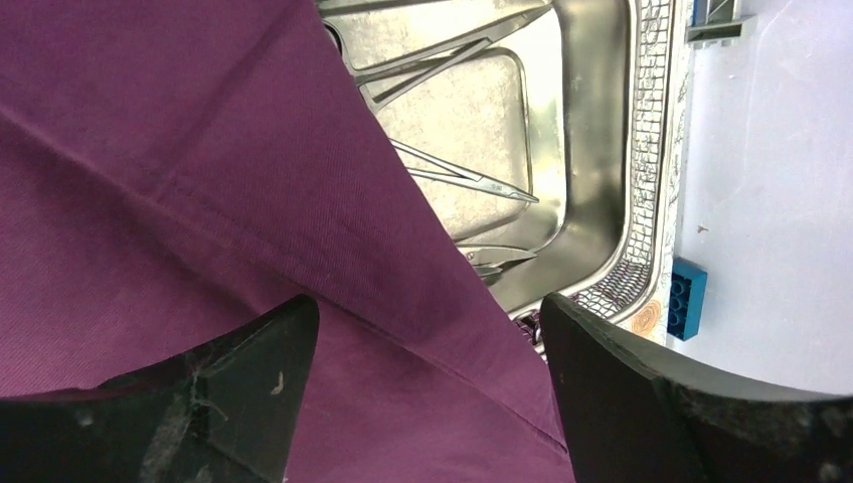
1. Relative to the gripper, how far over to the left or right is the cloth at column 271, row 165? Reply in plain English.
I'd say 3.5 centimetres to the left.
2. depth of the cloth at column 271, row 165
Reply in plain English.
The camera is 9.8 centimetres from the cloth at column 271, row 165.
